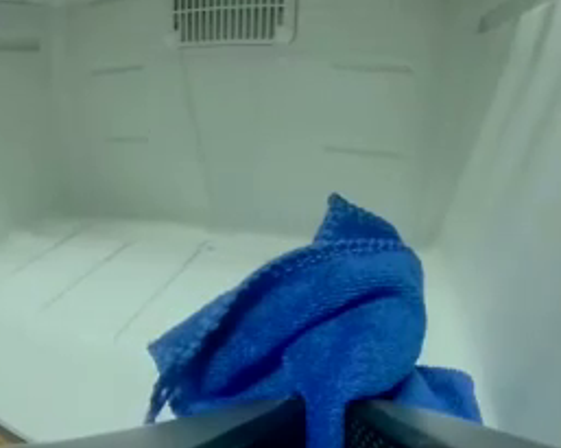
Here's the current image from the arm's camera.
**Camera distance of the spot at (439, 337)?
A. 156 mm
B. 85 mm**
A.

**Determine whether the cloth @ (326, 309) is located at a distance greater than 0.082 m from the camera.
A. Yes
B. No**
A.

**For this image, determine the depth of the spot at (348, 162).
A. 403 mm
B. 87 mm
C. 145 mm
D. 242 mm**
D.

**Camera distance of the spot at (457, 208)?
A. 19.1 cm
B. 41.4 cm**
A.

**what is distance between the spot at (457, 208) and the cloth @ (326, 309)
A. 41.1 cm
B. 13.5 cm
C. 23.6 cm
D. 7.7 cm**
B.

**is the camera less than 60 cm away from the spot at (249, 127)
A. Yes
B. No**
A.

